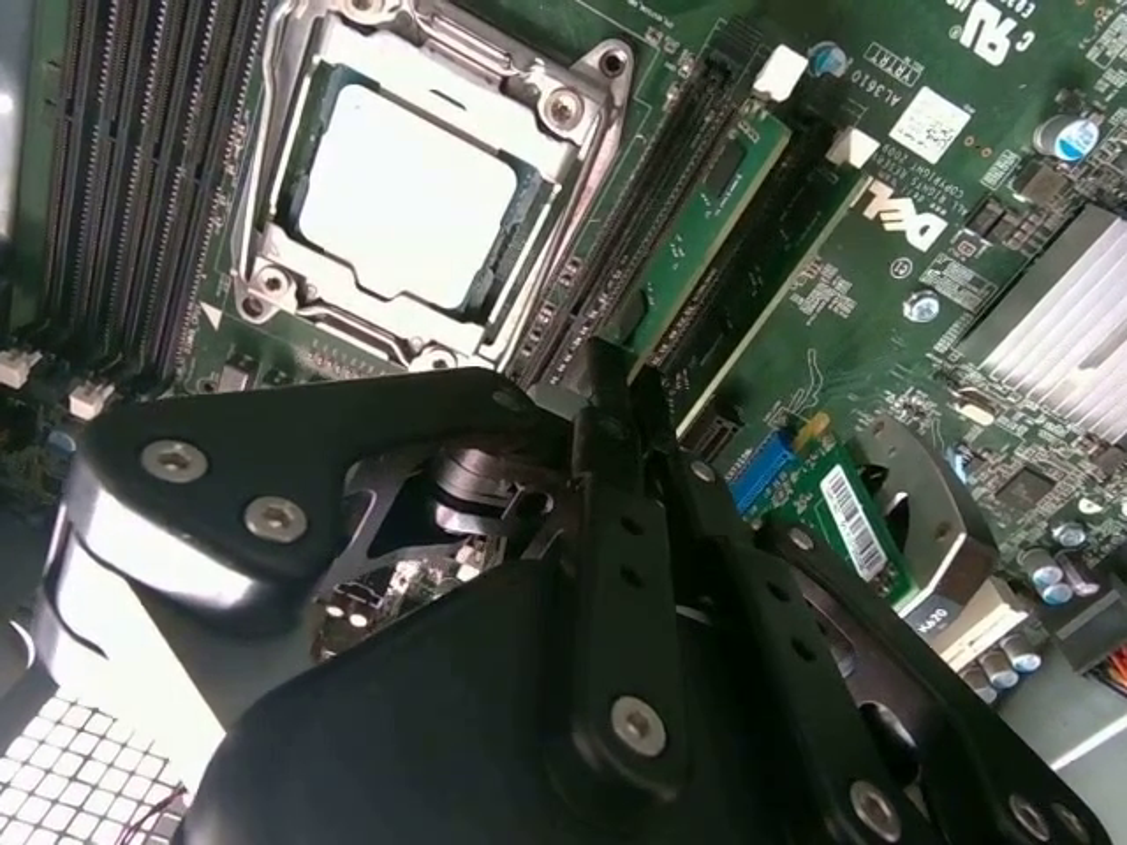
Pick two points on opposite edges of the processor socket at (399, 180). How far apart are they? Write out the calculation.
Real span ~ 7.3 cm
Opposite edges: (272, 153), (582, 219)
Span in pixels = sqrt((582 - 272)**2 + (219 - 153)**2) = 317 px
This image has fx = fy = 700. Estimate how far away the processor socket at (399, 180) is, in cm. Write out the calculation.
Depth = focal length * real span / span in pixels = 700 * 7.3 / 317 = 16.1 cm
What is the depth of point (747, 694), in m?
0.082
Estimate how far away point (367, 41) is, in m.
0.145
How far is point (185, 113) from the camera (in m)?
0.159
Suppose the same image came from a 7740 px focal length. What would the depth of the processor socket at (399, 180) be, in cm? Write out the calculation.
Depth = focal length * real span / span in pixels = 7740 * 7.3 / 317 = 178.2 cm
